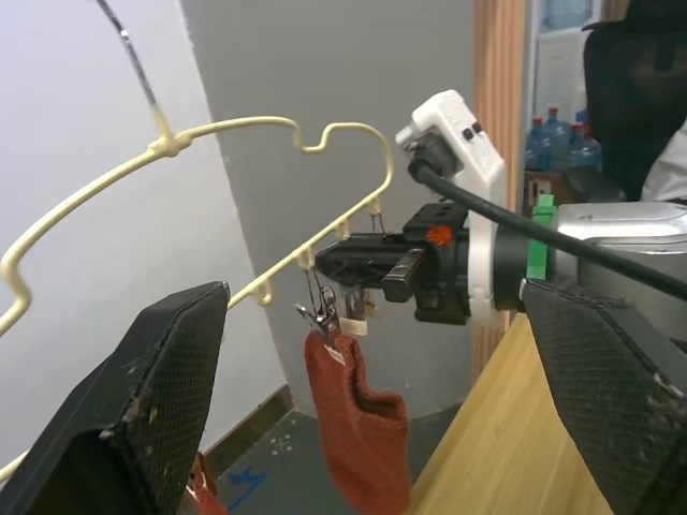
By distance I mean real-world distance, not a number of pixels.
The segment joining the spot at column 572, row 322 and the spot at column 595, row 83 has a length of 119 centimeters.
In the real scene, the spot at column 628, row 353 and the spot at column 487, row 387 are separated by 42 centimeters, point to point.
distance from the spot at column 493, row 422 to the spot at column 582, row 195 is roughly 63 centimeters
The nearer to the camera, of the spot at column 572, row 322 and the spot at column 595, row 83, is the spot at column 572, row 322.
